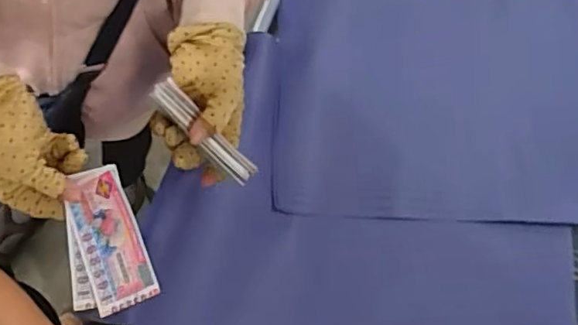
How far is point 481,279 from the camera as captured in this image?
2.381ft

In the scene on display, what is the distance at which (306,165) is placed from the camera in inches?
28.76

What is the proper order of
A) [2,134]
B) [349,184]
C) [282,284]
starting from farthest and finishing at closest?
[349,184]
[282,284]
[2,134]

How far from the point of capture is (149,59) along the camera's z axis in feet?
2.30

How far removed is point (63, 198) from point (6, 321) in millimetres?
134

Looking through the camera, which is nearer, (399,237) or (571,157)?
(399,237)

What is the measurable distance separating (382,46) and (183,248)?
418mm

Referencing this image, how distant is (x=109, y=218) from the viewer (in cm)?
48.9

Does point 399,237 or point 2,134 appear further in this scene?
point 399,237

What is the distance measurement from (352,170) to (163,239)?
0.26 metres

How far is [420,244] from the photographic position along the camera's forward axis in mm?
729

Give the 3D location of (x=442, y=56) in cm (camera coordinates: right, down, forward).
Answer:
(21.4, -15.4, 87.1)

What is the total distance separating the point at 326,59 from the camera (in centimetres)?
80.4

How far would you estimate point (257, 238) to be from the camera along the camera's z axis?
0.68 m

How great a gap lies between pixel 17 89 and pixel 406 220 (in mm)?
486

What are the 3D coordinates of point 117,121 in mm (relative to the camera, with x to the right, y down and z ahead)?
(-241, -57, 760)

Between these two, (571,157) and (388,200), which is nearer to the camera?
(388,200)

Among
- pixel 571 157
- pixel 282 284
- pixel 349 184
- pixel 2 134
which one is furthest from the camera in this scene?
pixel 571 157

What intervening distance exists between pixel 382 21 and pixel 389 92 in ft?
0.39

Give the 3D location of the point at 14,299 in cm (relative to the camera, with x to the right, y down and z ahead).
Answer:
(-20.4, 10.4, 39.2)

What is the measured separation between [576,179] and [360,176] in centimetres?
28.2

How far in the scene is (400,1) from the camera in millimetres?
889

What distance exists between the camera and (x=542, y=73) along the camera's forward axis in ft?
2.92
